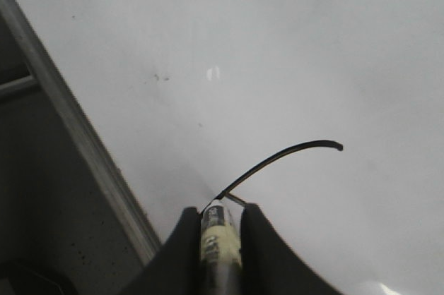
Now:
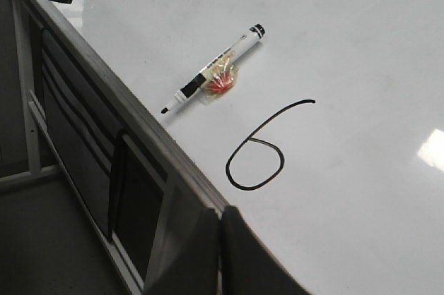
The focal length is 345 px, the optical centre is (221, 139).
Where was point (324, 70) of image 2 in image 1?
[375, 79]
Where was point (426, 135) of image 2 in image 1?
out of view
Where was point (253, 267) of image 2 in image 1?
on the gripper
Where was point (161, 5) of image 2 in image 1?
out of view
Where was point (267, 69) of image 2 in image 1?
[271, 57]
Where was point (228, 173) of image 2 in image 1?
hidden
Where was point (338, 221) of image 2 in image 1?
out of view
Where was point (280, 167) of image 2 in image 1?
hidden
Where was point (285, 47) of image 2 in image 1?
[309, 13]
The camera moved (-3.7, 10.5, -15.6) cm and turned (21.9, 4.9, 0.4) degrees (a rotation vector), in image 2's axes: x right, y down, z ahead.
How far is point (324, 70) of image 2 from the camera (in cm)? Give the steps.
Same point in image 1: (375, 79)
Lens distortion: small
With the camera's turn undone = (375, 79) rotated by (-21.9, -4.9, -0.4) degrees = (342, 211)
Shift in y = 211 - 70 = 141 px
Pixels from centre = 211 - 139 = 72 px
Depth = (focal length * move down - pixels from centre * move ahead) / shift = (345 * 10.5 - 72 * (-15.6)) / 141 = (3622.5 - (-1123.2)) / 141 = 4745.7 / 141 = 33.7 cm
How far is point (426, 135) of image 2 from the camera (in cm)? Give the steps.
Same point in image 1: out of view, so can't triangulate
Estimated depth: about 27.9 cm
